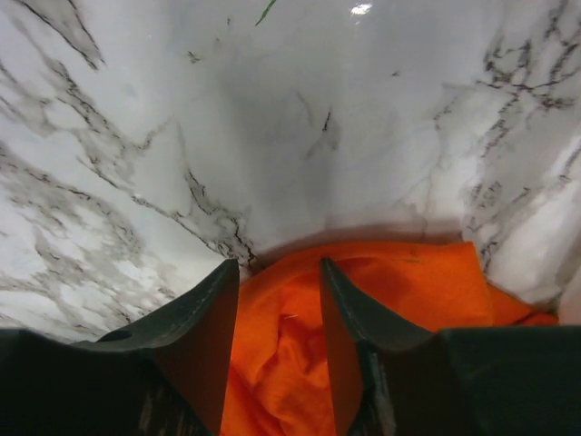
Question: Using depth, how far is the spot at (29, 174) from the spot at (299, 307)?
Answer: I'd say 12.2 cm.

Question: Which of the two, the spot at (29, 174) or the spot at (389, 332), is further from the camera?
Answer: The spot at (29, 174) is the more distant one.

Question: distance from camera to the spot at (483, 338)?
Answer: Somewhere near 3.4 cm.

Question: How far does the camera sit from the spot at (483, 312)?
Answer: Looks like 15.9 cm.

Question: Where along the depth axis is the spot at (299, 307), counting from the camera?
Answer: I'd estimate 17.5 cm.

